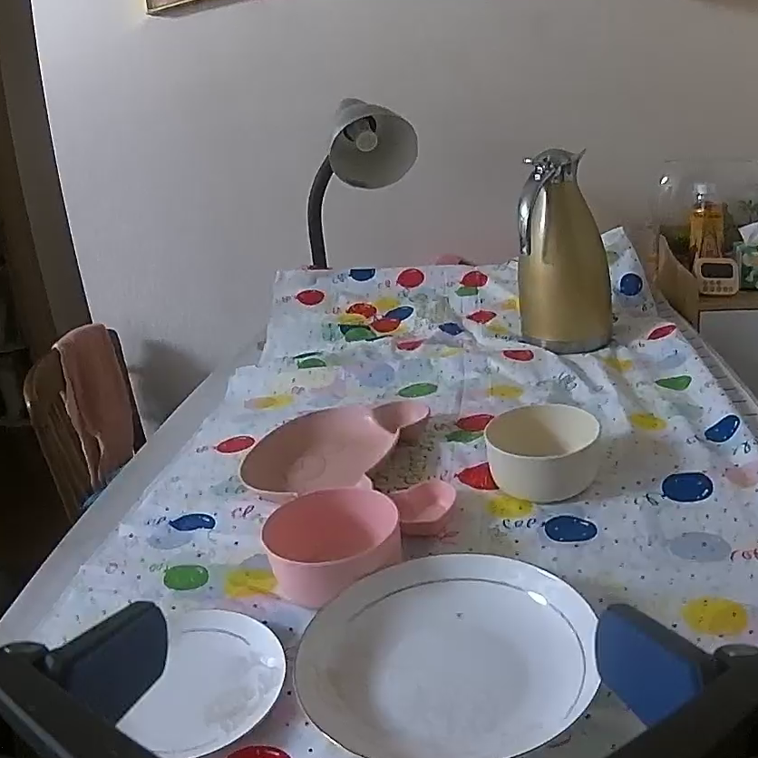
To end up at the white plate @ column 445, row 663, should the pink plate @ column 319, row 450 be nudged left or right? right
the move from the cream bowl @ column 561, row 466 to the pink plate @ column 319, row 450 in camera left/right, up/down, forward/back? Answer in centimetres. 22.8 centimetres to the left, 1.5 centimetres up, 18.2 centimetres forward
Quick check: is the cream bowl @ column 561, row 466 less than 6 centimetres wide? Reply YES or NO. NO
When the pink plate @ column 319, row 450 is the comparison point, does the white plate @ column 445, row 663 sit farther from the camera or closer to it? closer
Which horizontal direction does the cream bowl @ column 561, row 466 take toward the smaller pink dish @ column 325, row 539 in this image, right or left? left
